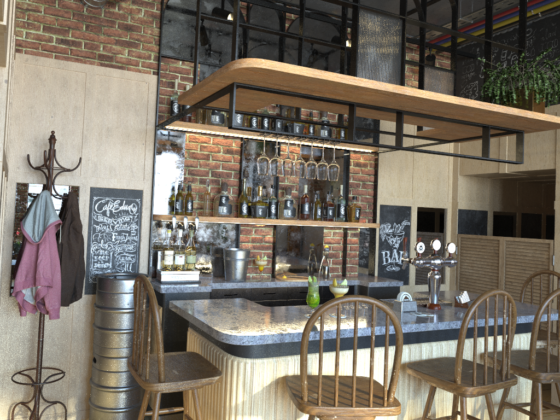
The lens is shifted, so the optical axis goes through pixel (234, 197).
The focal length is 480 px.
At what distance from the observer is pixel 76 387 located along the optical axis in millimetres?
3393

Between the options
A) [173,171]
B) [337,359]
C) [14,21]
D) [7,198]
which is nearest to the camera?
[337,359]

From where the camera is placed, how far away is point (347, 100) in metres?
2.62

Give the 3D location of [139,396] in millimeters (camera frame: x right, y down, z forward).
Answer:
(-630, 1331, 3229)

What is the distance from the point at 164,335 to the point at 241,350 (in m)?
1.21

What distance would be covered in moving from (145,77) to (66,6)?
2.36 feet

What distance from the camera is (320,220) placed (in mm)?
4133

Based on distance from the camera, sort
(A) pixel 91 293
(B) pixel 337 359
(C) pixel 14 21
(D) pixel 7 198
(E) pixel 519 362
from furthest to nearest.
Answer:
(A) pixel 91 293
(D) pixel 7 198
(E) pixel 519 362
(C) pixel 14 21
(B) pixel 337 359

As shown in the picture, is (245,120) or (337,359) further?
(245,120)

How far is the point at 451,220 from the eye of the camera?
4928mm

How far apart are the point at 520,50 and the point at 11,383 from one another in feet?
13.4

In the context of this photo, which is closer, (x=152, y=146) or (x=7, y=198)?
(x=7, y=198)

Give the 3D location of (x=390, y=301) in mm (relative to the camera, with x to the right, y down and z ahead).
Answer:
(982, 651, 3031)

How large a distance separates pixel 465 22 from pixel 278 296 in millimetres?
2787

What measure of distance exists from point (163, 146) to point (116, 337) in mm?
1434

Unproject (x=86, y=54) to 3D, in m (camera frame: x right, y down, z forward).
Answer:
(-1.07, -1.03, 3.46)

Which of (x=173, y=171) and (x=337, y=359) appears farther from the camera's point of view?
(x=173, y=171)

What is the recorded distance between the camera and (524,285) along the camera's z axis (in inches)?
141

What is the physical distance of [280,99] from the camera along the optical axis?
266 cm

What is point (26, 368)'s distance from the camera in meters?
3.27

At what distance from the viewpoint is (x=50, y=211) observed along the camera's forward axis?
2901 mm

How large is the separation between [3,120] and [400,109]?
2.06m

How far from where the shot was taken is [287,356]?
228 centimetres
